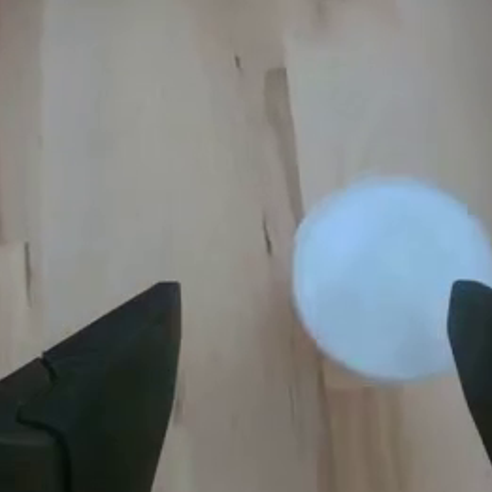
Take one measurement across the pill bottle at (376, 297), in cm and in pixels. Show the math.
Actual size ≈ 4.4 cm
Edges: (342, 366), (432, 186)
Size in pixels = √((432 − 342)² + (366 − 186)²) = 201 px
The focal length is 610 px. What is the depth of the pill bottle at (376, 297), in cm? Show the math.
Depth = focal length × actual size ÷ size in pixels = 610 × 4.4 ÷ 201 = 13.4 cm
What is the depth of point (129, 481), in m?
0.08
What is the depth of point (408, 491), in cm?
18.1
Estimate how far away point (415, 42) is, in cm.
22.5
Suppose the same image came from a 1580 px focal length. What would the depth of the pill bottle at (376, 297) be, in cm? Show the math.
Depth = focal length × actual size ÷ size in pixels = 1580 × 4.4 ÷ 201 = 34.6 cm
